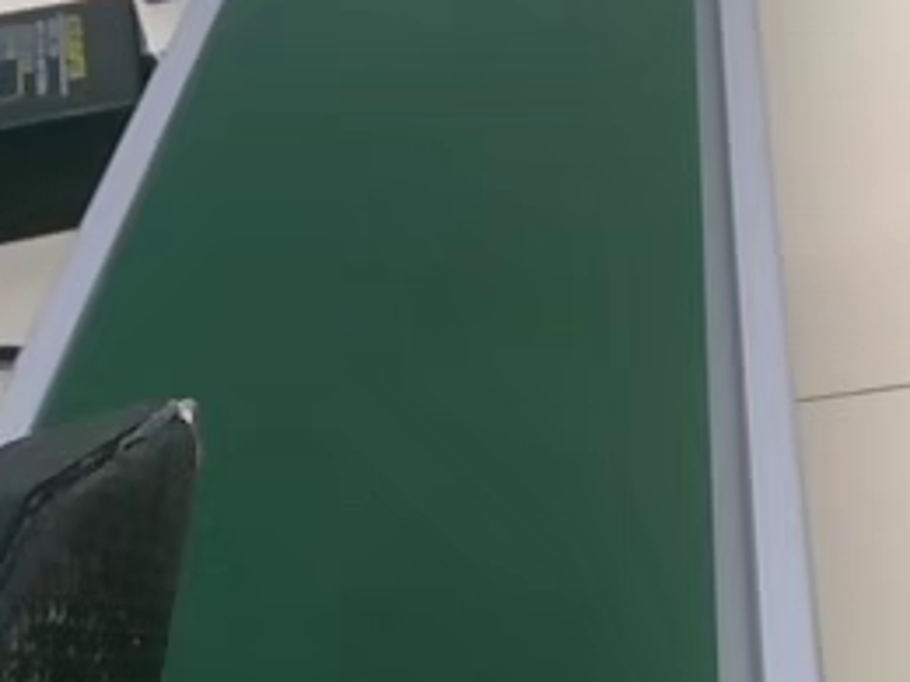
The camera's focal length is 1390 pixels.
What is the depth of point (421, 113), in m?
0.216
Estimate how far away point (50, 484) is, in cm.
7.9
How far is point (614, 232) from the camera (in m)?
0.191
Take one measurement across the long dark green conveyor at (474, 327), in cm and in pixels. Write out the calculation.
Actual size ≈ 8.2 cm
Endpoints: (78, 329), (704, 326)
Size in the image = √((704 - 78)² + (329 - 326)²) = 626 px
